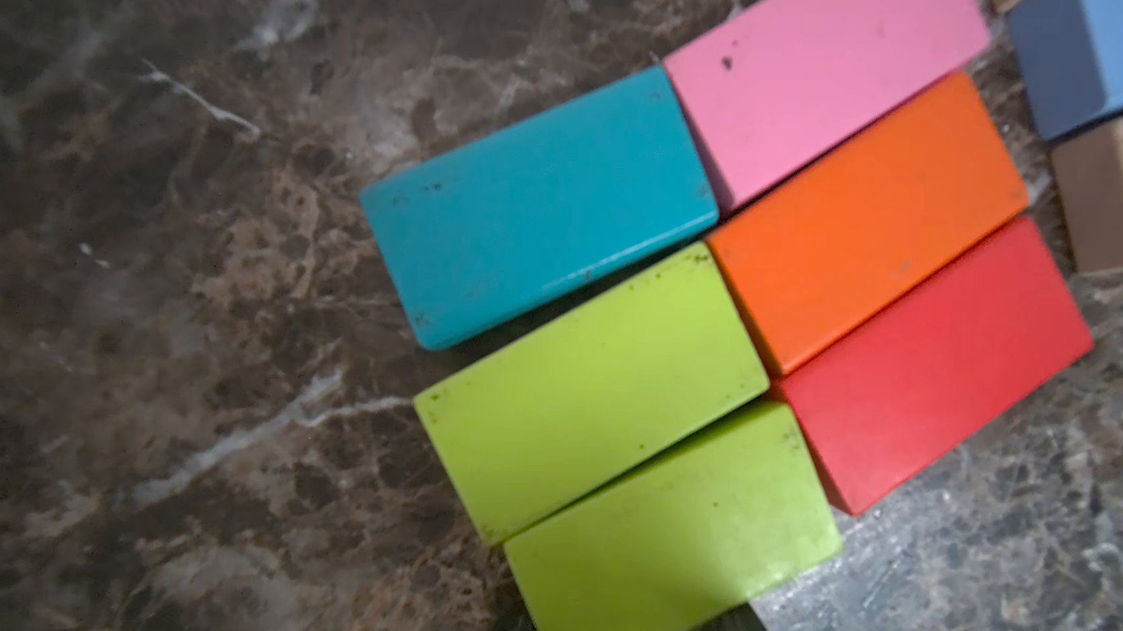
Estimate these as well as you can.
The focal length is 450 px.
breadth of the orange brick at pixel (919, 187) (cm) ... 2.9
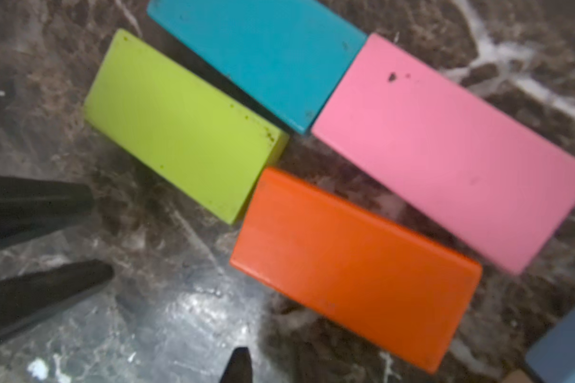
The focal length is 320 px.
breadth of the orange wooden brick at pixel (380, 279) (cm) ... 2.9
